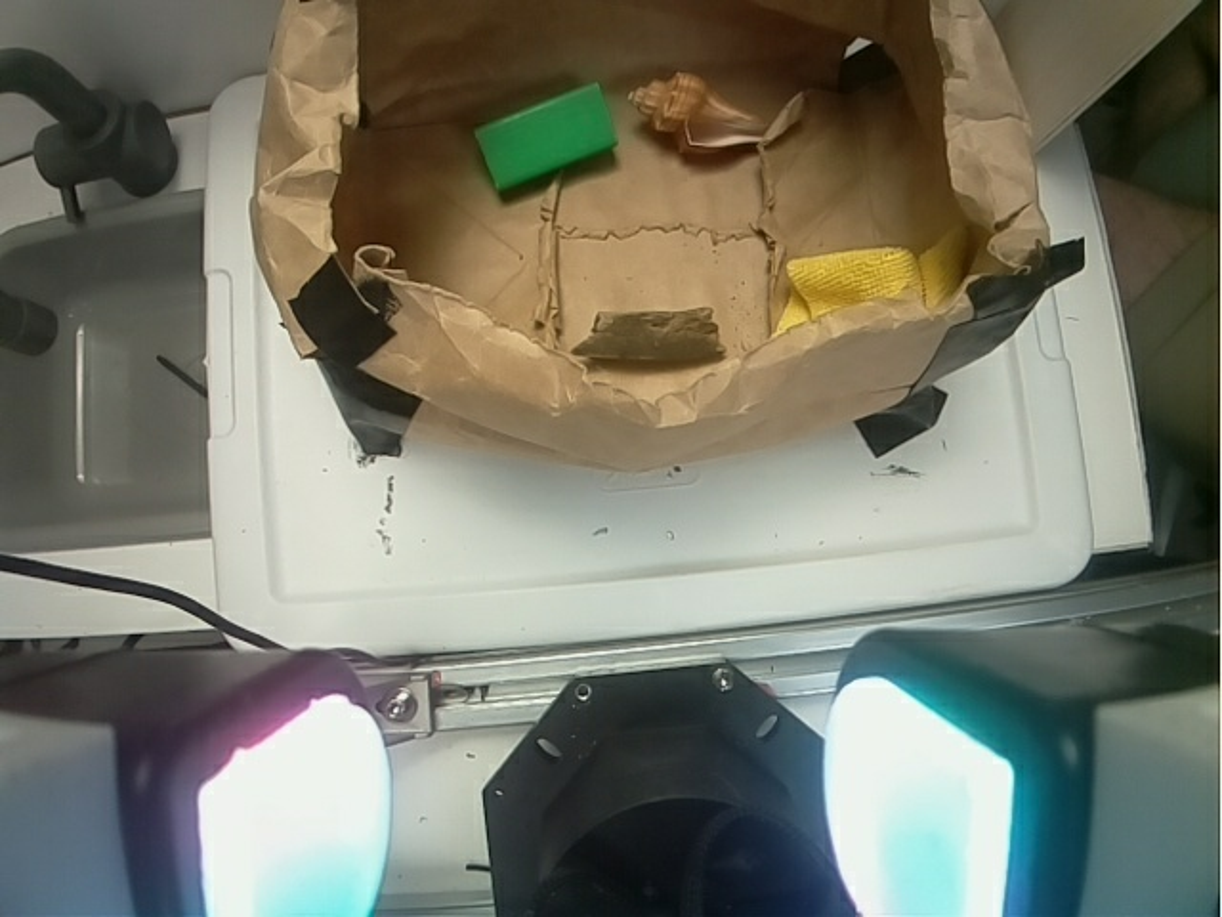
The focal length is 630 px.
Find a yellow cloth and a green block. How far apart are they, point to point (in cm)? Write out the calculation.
Yellow cloth: pixel (833, 281), depth ~ 26.0 cm
Green block: pixel (566, 128), depth ~ 28.6 cm
Difference across the image ~ 13.7 cm
Depth difference = 28.6 - 26.0 = 2.6 cm
Straight-line distance = sqrt(difference across the image**2 + depth difference**2) = sqrt(13.7**2 + 2.6**2) = 13.9 cm
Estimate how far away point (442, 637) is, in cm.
29.1
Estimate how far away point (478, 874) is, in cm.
28.1
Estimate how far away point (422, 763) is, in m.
0.287
